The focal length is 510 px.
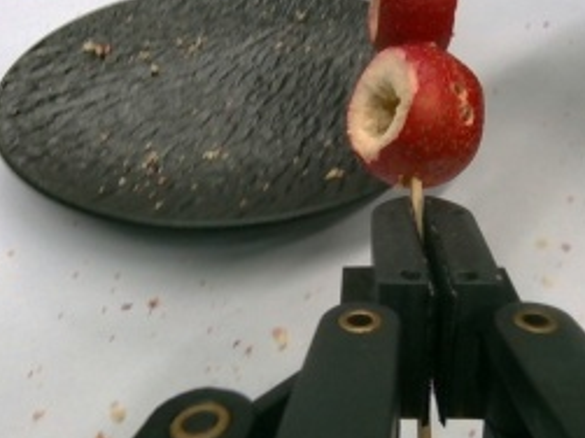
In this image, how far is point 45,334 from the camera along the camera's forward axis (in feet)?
0.580

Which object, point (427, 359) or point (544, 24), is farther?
point (544, 24)

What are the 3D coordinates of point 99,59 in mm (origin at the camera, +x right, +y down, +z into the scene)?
(-96, -81, 270)

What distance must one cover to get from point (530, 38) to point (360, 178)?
0.658 feet

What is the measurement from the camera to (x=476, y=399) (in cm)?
7.6

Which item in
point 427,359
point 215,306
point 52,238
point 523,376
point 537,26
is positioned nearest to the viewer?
point 523,376

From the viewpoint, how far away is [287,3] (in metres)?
0.307

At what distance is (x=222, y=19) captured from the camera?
0.301 meters

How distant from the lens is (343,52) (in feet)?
0.907

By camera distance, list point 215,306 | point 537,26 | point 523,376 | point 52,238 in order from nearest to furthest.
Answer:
point 523,376 → point 215,306 → point 52,238 → point 537,26

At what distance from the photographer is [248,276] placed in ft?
0.618

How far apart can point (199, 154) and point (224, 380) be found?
10.0cm

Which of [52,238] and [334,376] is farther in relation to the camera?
[52,238]

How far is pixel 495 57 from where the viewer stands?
293 mm

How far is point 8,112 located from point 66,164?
0.043 m

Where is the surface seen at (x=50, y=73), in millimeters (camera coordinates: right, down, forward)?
(-112, -69, 255)

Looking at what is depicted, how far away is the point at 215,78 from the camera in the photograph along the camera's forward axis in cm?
26.7

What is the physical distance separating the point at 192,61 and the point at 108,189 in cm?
11.1

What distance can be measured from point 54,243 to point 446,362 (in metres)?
0.170

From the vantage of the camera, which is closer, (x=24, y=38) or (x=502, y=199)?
(x=502, y=199)

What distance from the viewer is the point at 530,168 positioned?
0.221m

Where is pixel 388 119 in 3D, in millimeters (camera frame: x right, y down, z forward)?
(18, -19, 95)

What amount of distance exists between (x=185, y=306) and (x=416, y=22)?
4.90 inches
